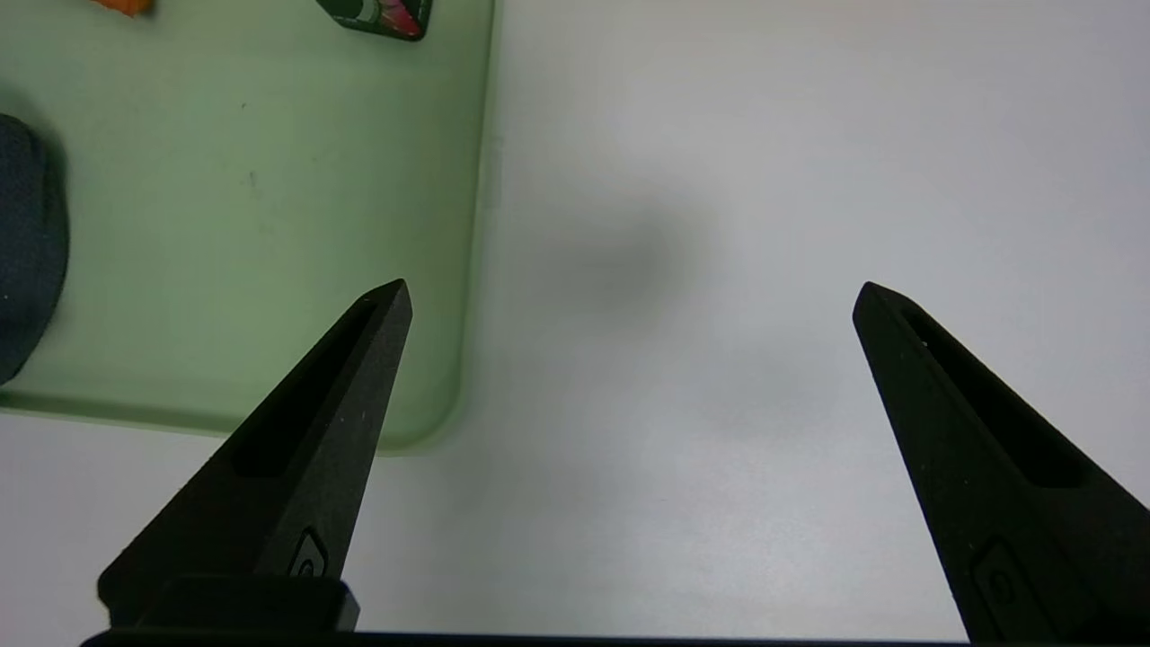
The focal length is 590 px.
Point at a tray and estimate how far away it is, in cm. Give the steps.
Pixel: (265, 133)
Edge pixels: (70, 225), (473, 225)
Span in the image = 473 - 70 = 403 px
Actual span ≈ 18.7 cm
Distance = focal length * actual span / span in the image = 590 * 18.7 / 403 = 27.4 cm
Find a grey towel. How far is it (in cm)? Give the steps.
Pixel: (33, 221)
Edge pixels: (34, 134), (34, 349)
Span in the image = 349 - 134 = 215 px
Actual span ≈ 9.5 cm
Distance = focal length * actual span / span in the image = 590 * 9.5 / 215 = 26.1 cm
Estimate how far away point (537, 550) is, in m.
0.253
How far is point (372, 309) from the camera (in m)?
0.113
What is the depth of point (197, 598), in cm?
6.0
